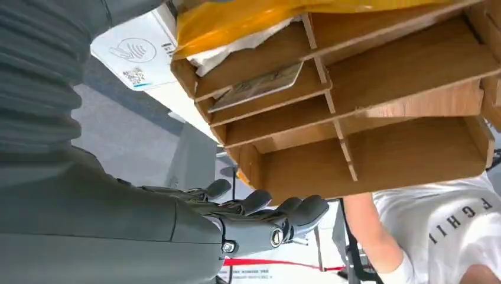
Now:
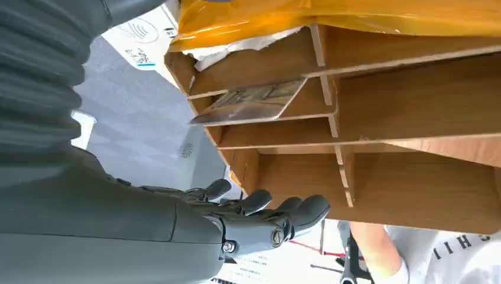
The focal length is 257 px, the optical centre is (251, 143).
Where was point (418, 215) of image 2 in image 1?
[415, 175]
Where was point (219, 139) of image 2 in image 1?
[225, 138]
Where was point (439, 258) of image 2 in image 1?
[435, 242]
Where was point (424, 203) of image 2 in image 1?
[418, 164]
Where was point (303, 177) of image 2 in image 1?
[305, 165]
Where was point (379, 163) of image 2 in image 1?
[371, 138]
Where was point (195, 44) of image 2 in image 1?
[198, 48]
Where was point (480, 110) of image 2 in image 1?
[446, 66]
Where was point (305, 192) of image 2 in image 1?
[310, 178]
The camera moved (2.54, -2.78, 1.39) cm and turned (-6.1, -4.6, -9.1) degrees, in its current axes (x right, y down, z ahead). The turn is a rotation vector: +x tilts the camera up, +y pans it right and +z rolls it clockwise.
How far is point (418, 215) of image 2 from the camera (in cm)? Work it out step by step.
Same point in image 1: (415, 175)
Lens distortion: small
Without the rotation = (415, 175) rotated by (6.1, 4.6, 9.1) degrees = (438, 177)
Disparity in y = 177 - 215 = -38 px
Pixels from centre = 177 - 143 = 34 px
Depth = (focal length * move down - pixels from centre * move ahead) / disparity = (257 * (-2.78) - 34 * 1.39) / (-38) = (-714.46 - 47.26) / (-38) = -761.72 / (-38) = 20.0 cm
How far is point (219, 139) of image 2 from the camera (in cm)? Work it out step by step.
Same point in image 1: (225, 138)
Lens distortion: small
Without the rotation = (225, 138) rotated by (6.1, 4.6, 9.1) degrees = (249, 108)
Disparity in y = 108 - 139 = -31 px
Pixels from centre = 108 - 143 = -35 px
Depth = (focal length * move down - pixels from centre * move ahead) / disparity = (257 * (-2.78) - (-35) * 1.39) / (-31) = (-714.46 - (-48.65)) / (-31) = -665.81 / (-31) = 21.5 cm
